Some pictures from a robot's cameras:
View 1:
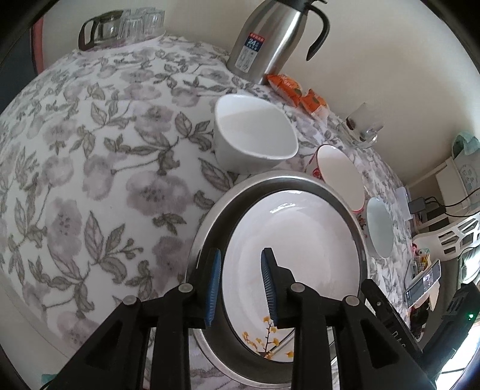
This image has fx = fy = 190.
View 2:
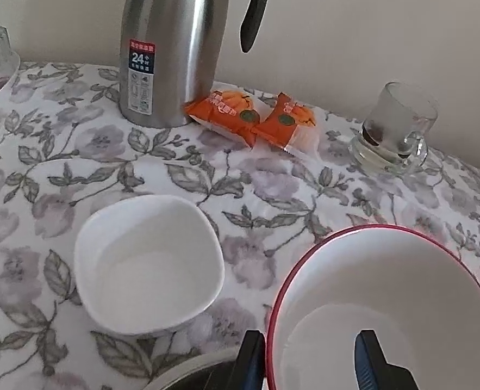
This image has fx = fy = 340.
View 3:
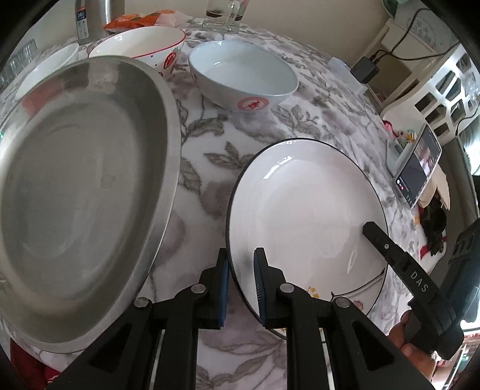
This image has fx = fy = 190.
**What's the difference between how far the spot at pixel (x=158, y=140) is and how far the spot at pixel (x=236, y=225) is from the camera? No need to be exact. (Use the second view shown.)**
It's 7 cm deeper.

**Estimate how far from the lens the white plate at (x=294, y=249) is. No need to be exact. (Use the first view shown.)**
19 cm.

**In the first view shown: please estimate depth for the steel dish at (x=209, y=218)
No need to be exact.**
14 cm or so.

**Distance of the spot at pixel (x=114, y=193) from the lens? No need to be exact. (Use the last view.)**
It's about 12 cm away.

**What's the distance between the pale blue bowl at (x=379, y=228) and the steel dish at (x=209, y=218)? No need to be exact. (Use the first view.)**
approx 34 cm

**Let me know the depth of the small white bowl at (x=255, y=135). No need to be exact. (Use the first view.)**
It's roughly 28 cm from the lens.

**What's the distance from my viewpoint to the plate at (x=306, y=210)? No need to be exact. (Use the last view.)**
The camera is 16 cm from the plate at (x=306, y=210).

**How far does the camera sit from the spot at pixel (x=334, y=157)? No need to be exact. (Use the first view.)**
Somewhere near 27 cm.

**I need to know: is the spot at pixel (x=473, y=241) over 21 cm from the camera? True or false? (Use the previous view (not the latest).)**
True

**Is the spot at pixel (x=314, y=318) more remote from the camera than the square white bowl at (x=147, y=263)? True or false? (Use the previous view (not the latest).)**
False

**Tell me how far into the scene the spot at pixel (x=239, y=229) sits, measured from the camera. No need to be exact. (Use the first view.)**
Around 16 cm.

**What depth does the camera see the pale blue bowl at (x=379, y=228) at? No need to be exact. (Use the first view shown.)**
About 29 cm.

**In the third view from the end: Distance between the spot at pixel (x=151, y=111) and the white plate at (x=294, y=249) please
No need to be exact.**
Approximately 27 cm.

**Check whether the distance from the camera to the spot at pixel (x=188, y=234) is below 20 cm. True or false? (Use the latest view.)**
True

